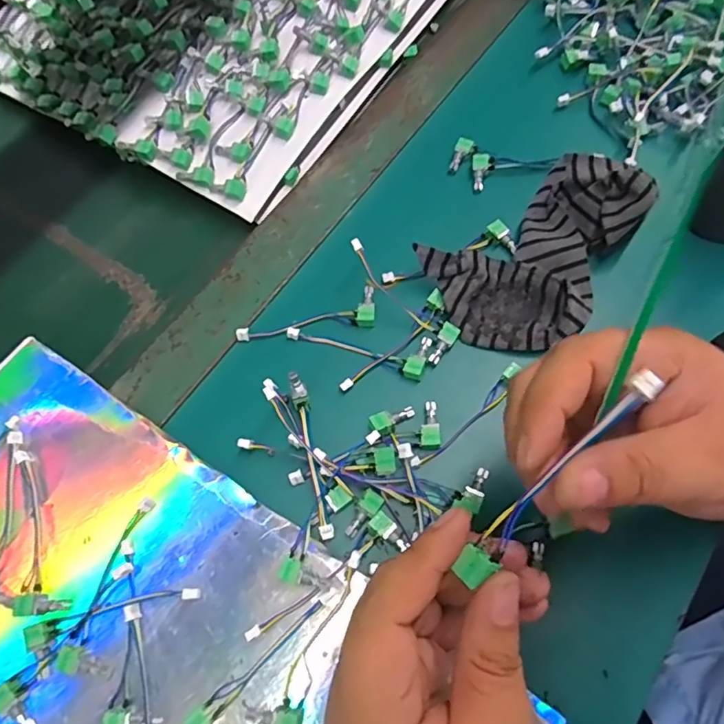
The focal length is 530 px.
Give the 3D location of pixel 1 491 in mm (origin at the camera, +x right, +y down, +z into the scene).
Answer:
(-213, 76, 313)

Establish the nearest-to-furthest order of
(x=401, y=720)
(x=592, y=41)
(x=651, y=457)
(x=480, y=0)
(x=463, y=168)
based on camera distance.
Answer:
1. (x=401, y=720)
2. (x=651, y=457)
3. (x=463, y=168)
4. (x=592, y=41)
5. (x=480, y=0)

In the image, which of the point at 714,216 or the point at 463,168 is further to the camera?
the point at 463,168

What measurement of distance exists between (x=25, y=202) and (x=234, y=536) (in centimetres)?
34.7

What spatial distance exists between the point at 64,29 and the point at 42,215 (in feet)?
0.546

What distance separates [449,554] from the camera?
17.6cm

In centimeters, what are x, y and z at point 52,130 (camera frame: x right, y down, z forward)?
(-26.9, -20.1, 46.2)

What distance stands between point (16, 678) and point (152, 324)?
220 millimetres

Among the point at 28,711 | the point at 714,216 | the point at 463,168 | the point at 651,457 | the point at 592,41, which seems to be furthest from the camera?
the point at 592,41

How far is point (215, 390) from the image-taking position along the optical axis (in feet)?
1.115

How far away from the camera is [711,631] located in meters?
0.412

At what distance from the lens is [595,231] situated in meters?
0.354

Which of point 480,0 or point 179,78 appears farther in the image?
point 480,0

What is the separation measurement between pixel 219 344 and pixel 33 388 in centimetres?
11.9

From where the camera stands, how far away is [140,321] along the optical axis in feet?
1.253

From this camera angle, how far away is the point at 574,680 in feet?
0.866

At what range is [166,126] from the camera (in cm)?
41.2

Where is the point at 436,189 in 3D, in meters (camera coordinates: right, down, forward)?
(0.056, -0.131, 0.402)

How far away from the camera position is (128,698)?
0.269 m

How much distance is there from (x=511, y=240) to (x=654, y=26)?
0.256 m

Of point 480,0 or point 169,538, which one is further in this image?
point 480,0

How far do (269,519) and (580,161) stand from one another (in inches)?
12.61

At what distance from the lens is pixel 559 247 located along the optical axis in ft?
1.145
